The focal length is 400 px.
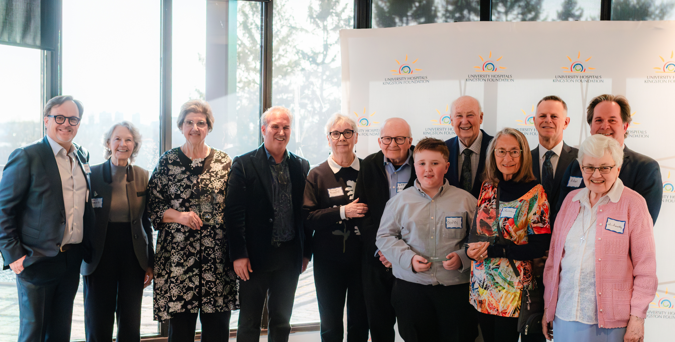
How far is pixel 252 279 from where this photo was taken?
262 centimetres

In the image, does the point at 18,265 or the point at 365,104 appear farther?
the point at 365,104

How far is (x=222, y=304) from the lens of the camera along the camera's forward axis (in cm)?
260

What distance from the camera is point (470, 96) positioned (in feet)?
10.5

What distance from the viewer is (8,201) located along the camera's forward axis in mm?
2379

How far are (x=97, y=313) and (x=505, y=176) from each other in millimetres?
2668

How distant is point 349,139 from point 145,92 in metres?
2.04

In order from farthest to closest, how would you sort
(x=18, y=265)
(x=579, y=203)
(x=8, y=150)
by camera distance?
(x=8, y=150)
(x=18, y=265)
(x=579, y=203)

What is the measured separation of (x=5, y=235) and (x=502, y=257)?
2806 mm

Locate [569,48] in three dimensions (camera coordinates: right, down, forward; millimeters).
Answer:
(1932, -1017, 3338)

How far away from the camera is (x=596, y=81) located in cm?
333

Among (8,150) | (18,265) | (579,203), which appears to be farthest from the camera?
(8,150)

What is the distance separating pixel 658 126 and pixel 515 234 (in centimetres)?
216

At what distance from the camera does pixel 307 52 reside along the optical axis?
3826mm

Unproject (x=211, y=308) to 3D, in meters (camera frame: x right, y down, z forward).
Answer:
(-0.80, 0.88, 2.57)

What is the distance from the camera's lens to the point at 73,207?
2.61 metres

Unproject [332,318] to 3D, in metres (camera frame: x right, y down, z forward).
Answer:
(-0.03, 0.97, 2.62)

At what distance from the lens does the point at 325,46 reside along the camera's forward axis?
3.84 metres

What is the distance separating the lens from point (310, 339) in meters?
3.62

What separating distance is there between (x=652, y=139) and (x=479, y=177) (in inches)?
75.2

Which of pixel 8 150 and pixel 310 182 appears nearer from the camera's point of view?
pixel 310 182

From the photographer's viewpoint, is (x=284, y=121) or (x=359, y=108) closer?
(x=284, y=121)

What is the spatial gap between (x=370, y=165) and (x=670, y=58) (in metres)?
2.69
